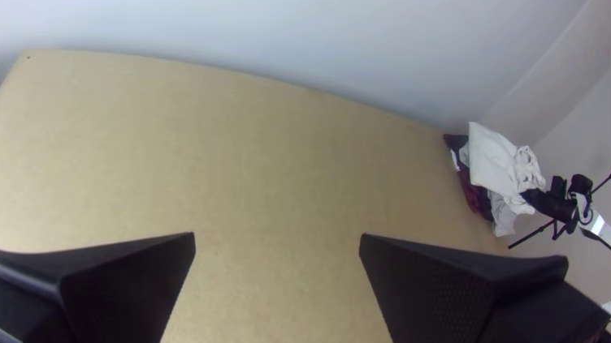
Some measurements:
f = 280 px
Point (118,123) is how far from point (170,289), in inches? 13.0 in.
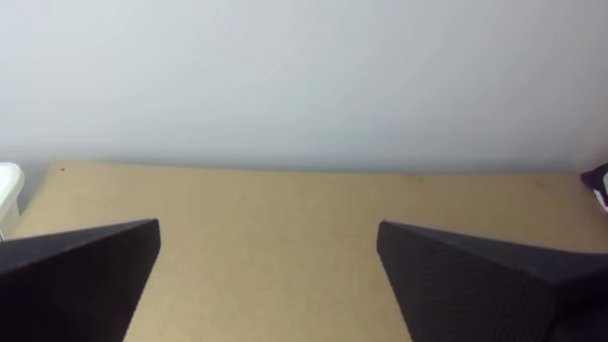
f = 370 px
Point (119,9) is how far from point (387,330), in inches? 23.7 in.
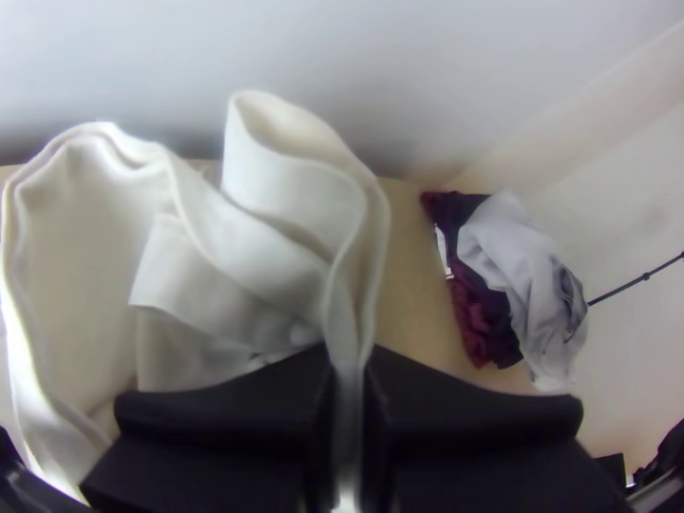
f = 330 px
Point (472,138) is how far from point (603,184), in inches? 45.2 in.
